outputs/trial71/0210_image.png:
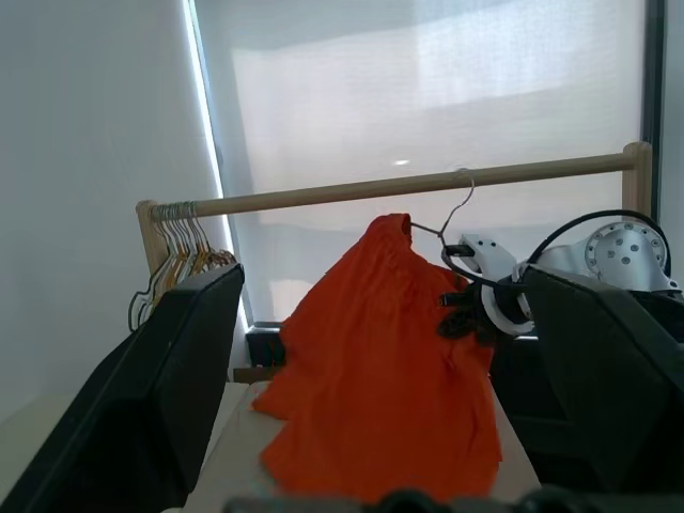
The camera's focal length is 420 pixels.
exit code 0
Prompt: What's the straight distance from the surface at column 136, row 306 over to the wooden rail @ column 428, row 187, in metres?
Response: ~0.512 m

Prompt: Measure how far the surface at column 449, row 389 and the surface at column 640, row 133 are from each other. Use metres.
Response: ~1.245 m

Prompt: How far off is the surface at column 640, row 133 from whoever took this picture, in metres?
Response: ~1.287 m

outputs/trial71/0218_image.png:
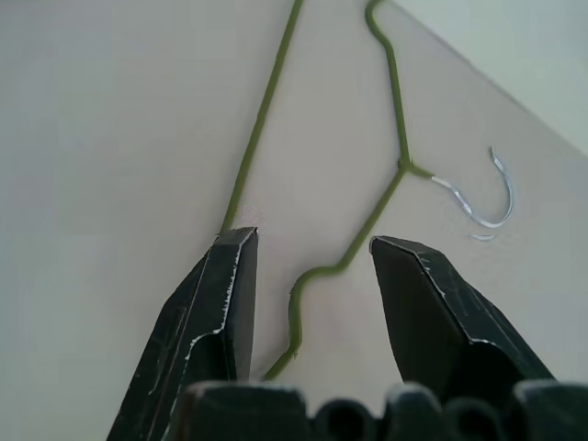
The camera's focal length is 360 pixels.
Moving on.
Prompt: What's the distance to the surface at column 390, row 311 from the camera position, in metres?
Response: ~0.089 m

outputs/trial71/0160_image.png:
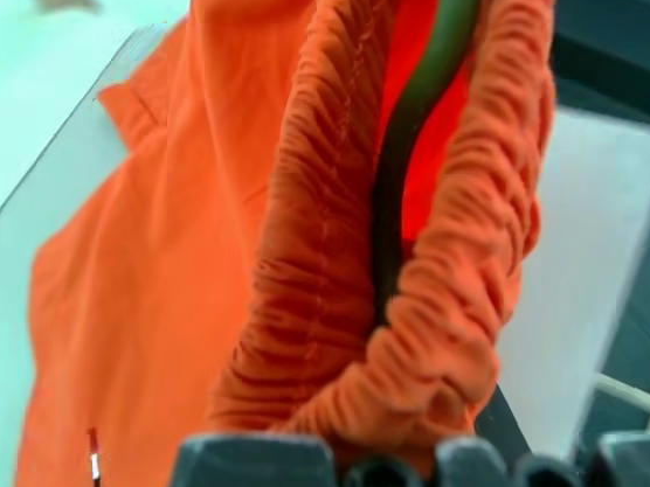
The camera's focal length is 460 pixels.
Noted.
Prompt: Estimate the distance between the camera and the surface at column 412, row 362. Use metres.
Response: ~0.076 m

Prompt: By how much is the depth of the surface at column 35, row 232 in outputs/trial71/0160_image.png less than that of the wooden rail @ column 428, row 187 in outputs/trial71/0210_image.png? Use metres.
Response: 0.341 m

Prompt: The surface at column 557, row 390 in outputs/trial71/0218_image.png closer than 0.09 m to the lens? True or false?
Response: true

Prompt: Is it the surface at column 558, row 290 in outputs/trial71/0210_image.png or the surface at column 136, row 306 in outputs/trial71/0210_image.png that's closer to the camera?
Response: the surface at column 558, row 290 in outputs/trial71/0210_image.png

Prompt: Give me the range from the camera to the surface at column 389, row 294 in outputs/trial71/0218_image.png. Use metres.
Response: ~0.089 m

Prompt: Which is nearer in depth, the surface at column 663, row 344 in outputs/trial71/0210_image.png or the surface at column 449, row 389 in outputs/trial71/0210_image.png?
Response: the surface at column 663, row 344 in outputs/trial71/0210_image.png

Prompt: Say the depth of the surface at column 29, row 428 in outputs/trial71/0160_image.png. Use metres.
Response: ~0.277 m

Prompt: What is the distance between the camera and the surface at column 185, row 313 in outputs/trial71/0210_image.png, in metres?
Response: ~0.073 m

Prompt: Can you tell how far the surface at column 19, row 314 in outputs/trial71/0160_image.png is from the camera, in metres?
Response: ~0.322 m

